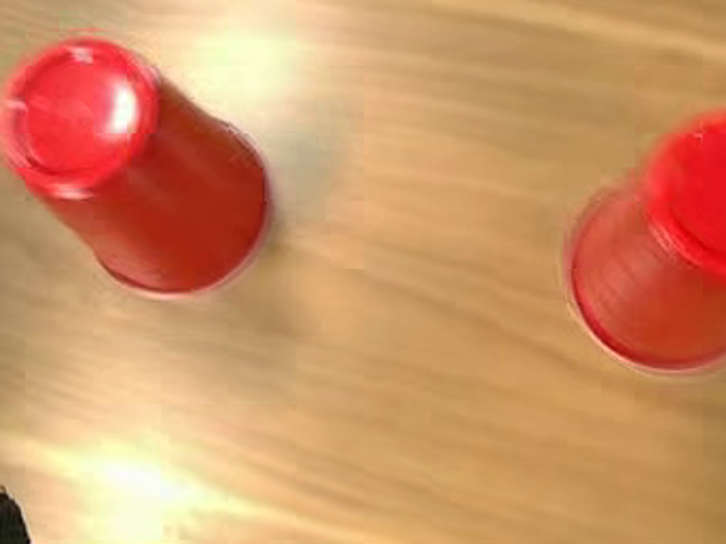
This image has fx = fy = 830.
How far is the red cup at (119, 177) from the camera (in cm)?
32.9
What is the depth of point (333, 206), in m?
0.407
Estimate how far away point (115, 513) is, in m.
0.375
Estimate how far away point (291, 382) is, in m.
0.386
